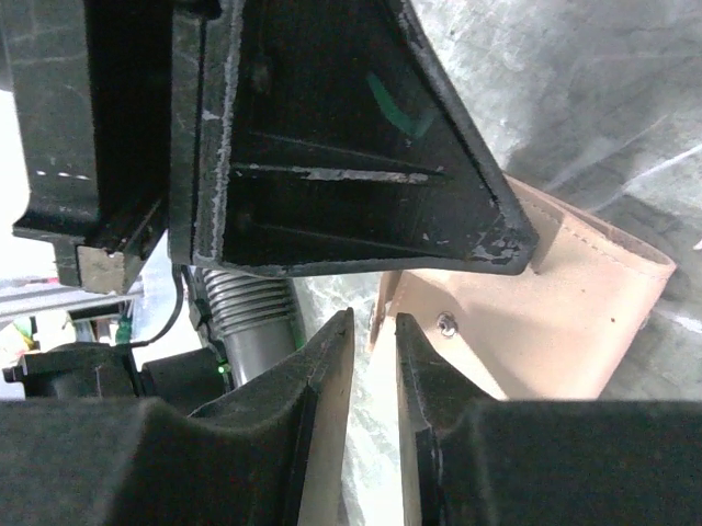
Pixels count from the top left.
At what distance from the camera does pixel <466, 77> appear? (in inches) Use a full sentence.
Looking through the camera, pixel <466, 77> is about 6 inches away.
Depth of pixel <214, 27> from the viewer? (in inches) Use a full sentence.
The distance from the camera to pixel <214, 27> is 3 inches.
Which is the more faraway one, pixel <519, 172> or pixel <601, 226>? Use a full sentence.
Between pixel <519, 172> and pixel <601, 226>, the greater distance from the camera belongs to pixel <519, 172>.
Report the point-to-point distance between pixel <466, 77> and pixel <601, 226>. (in inches) Use a full sentence.
The distance of pixel <466, 77> from pixel <601, 226> is about 3 inches.
Depth reading at pixel <531, 133>? (in inches) Use a full sentence.
Seen from the camera, pixel <531, 133> lies at a depth of 6 inches.
At what distance from the camera does pixel <461, 214> appear? (in inches) Use a full sentence.
Pixel <461, 214> appears at a camera distance of 4 inches.
